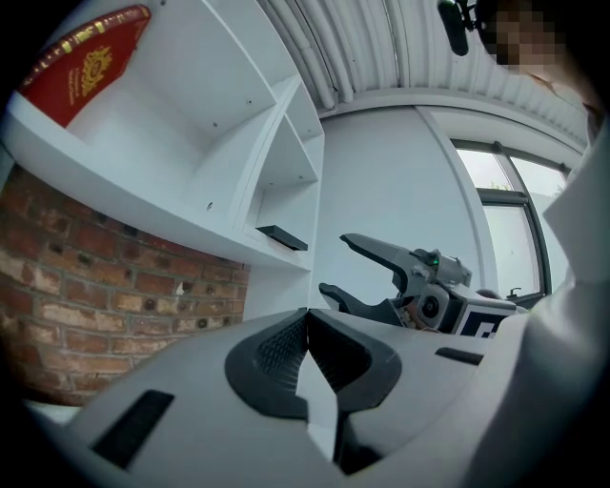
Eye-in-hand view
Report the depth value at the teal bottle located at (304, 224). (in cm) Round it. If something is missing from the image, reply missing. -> missing
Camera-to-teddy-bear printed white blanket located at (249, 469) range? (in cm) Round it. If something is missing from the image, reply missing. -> missing
